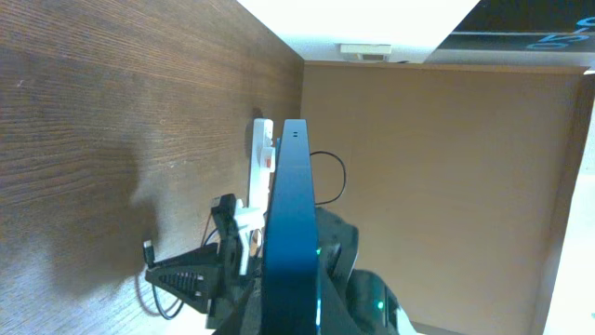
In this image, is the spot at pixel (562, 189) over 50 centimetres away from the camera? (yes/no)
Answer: Yes
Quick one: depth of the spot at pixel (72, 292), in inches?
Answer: Roughly 10.4 inches
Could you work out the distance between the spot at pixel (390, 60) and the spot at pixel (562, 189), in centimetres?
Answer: Roughly 61.9 centimetres
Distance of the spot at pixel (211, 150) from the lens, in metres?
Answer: Roughly 0.469 metres
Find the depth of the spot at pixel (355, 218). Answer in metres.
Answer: Roughly 1.010 metres
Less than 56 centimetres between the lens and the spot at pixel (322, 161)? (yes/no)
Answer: No
